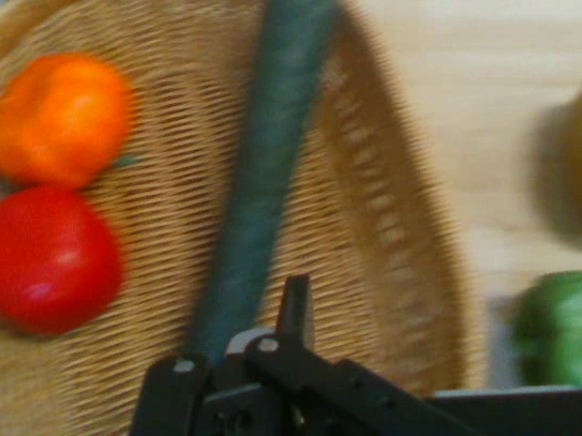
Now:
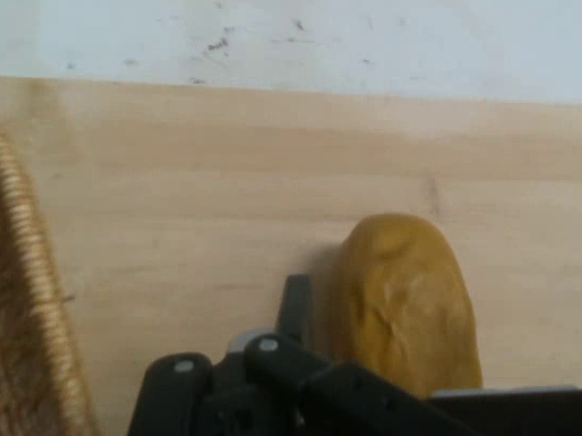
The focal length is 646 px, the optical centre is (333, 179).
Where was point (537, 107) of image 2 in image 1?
out of view
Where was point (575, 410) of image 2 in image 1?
on the gripper
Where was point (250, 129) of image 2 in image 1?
[495, 23]
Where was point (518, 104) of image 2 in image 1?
out of view
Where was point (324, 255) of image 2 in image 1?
[557, 113]
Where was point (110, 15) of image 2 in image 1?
out of view
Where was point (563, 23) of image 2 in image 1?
out of view
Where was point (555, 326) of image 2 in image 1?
out of view
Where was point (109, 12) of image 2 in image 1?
out of view
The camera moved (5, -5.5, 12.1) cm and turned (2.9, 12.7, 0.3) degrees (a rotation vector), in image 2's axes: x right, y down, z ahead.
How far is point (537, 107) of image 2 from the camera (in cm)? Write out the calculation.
Same point in image 1: out of view, so can't triangulate
Estimated depth ≈ 35.4 cm
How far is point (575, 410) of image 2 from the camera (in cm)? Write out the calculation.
Same point in image 1: it moves with the camera, so can't triangulate
Estimated depth ≈ 11.0 cm
